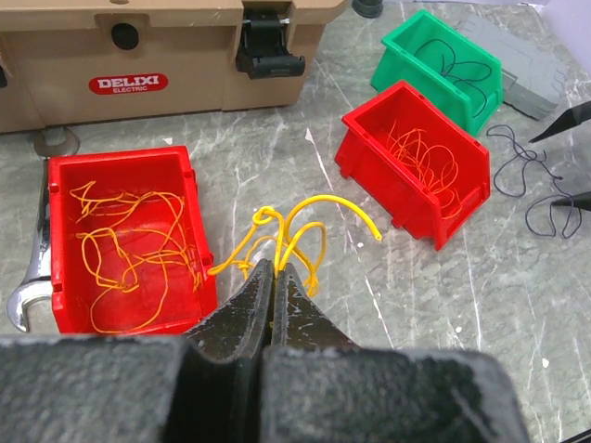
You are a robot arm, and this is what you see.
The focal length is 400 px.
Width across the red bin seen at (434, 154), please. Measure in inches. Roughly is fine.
5 inches

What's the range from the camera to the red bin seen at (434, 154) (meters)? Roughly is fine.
0.51 meters

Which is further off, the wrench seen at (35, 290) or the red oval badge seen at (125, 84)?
The red oval badge

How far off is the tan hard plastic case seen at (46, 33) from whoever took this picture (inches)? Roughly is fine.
13 inches

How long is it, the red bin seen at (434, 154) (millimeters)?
186 millimeters

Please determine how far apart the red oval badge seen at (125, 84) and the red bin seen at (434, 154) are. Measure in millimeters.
373 millimeters

